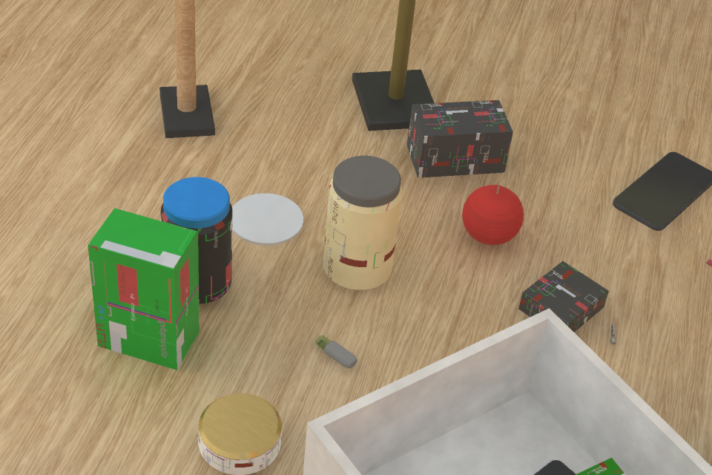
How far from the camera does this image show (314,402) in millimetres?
1324

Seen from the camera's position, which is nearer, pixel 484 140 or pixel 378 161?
pixel 378 161

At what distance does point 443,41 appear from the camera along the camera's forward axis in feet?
6.083

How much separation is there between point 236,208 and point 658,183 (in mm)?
562

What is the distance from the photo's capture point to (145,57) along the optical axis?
5.789 feet

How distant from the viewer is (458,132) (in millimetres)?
1577

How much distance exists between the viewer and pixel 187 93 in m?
1.634

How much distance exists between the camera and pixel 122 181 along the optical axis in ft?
5.130

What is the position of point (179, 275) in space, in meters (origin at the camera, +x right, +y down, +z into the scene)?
(-0.181, 0.039, 1.261)

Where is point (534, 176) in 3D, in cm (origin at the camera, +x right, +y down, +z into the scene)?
(23.8, -8.2, 163.5)

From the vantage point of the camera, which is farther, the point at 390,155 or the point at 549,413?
the point at 390,155

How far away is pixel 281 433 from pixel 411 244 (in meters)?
0.354

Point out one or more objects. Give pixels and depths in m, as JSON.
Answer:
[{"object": "can", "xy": [239, 434], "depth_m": 1.242}, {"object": "jar", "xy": [362, 222], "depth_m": 1.373}]

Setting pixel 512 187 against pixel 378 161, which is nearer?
pixel 378 161

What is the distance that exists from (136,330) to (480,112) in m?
0.561

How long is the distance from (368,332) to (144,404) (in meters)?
0.269

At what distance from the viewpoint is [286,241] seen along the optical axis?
1.505 metres

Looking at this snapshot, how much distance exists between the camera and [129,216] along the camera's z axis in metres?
1.288
